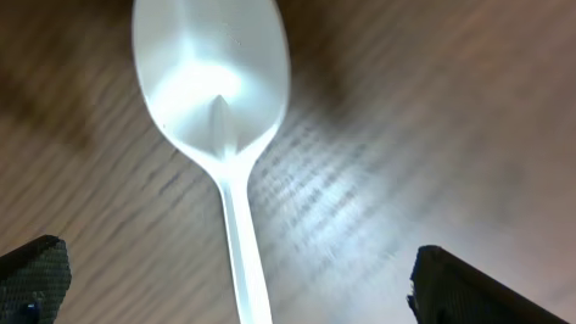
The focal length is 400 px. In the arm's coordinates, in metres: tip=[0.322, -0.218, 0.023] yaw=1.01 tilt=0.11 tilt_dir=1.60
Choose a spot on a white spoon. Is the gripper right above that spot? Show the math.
White spoon: pixel (210, 42)
Spot straight below the gripper: (228, 204)
Gap right in the picture: about -0.004 m
Gap up in the picture: about 0.050 m
Picture right, in the arm's axes = (cos(yaw), sin(yaw)) = (cos(1.01), sin(1.01)) = (0.532, 0.847)
Picture up, in the arm's axes = (-sin(yaw), cos(yaw)) = (-0.847, 0.532)
Move = gap right * picture right + gap up * picture up = -0.004 * (0.532, 0.847) + 0.050 * (-0.847, 0.532) = (-0.044, 0.023) m
Goal = tip + move = (0.322, -0.218) + (-0.044, 0.023) = (0.278, -0.195) m
Distance to move = sqrt((-0.044)^2 + 0.023^2) = 0.050 m
Lined up (within 0.02 m)? 0.050 >= 0.02, so no
